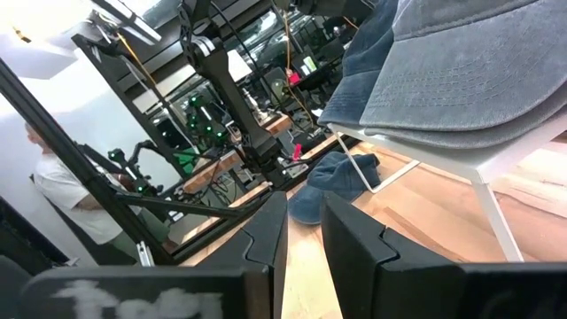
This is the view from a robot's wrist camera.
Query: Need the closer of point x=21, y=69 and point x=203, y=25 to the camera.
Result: point x=203, y=25
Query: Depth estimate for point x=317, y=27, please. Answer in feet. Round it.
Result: 15
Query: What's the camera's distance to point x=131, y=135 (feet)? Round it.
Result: 8
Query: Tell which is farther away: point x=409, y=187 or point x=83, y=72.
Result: point x=83, y=72
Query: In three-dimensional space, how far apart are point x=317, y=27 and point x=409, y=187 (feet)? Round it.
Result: 15
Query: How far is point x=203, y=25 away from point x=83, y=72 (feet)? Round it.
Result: 8
